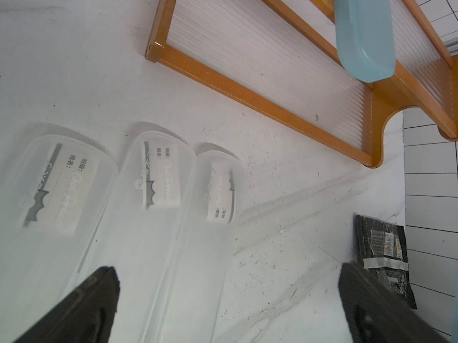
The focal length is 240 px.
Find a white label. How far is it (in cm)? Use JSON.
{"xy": [220, 194], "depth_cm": 29.6}
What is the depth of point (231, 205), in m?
0.299
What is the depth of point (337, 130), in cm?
45.5
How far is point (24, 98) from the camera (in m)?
0.203
